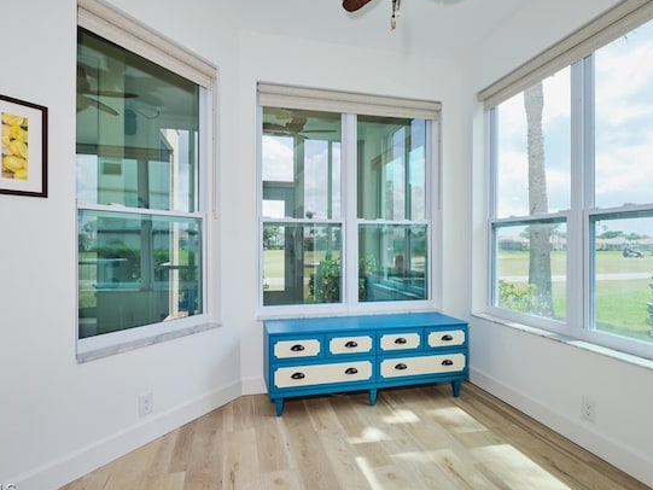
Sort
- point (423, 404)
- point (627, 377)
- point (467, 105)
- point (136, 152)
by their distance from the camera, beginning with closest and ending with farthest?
point (627, 377) → point (136, 152) → point (423, 404) → point (467, 105)

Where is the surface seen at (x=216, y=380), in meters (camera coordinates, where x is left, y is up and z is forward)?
(0.81, -1.00, 2.62)

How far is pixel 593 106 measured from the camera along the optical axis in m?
2.26

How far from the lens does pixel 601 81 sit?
2214 millimetres

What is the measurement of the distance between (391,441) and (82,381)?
1.77m

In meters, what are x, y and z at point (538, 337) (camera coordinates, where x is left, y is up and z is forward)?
(-1.45, -0.63, 2.48)

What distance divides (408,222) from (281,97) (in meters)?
1.57

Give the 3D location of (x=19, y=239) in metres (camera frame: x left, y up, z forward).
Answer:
(1.41, 0.02, 1.62)

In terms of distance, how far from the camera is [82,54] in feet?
6.52

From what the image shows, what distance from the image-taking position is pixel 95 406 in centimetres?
190

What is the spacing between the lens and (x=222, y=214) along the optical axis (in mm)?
2699

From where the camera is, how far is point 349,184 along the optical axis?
3178mm

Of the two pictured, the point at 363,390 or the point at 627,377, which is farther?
the point at 363,390

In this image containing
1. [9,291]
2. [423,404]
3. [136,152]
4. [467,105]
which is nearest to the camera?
[9,291]

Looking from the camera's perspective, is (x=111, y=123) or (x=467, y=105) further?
(x=467, y=105)

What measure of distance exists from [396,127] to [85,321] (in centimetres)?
285

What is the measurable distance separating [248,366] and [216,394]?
33 cm

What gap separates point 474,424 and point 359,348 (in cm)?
90

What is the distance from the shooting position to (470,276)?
321 centimetres

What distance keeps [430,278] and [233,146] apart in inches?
83.3

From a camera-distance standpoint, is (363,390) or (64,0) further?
(363,390)

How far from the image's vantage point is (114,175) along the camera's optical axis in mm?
2149

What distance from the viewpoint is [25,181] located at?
1.64 m
